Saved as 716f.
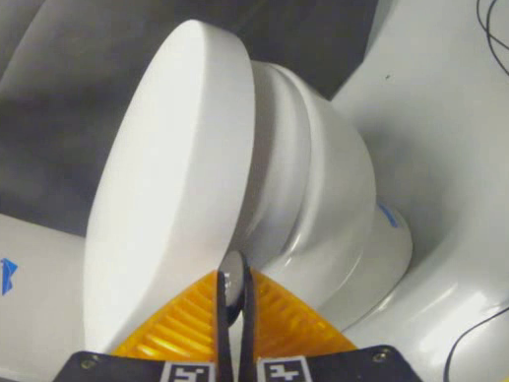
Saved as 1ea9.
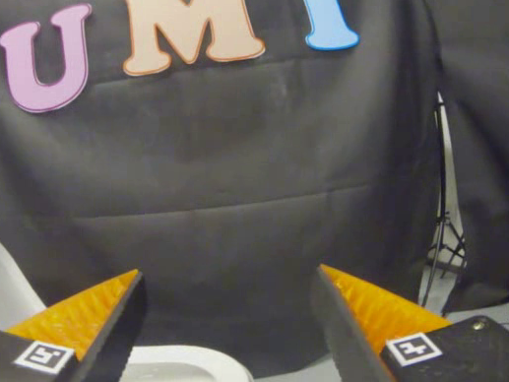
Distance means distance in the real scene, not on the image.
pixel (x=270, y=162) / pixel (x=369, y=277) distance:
49.8 cm
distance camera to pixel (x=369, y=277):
89.1 cm
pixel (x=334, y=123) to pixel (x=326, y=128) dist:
2.6 cm
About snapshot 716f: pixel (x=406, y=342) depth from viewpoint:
35.1 cm
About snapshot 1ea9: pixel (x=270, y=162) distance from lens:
78.4 cm
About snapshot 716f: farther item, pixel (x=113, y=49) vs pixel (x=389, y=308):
pixel (x=113, y=49)
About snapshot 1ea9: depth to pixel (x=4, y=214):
70.4 cm
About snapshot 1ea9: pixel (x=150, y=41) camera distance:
69.9 cm
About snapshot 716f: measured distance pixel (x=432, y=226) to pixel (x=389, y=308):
14.6 cm
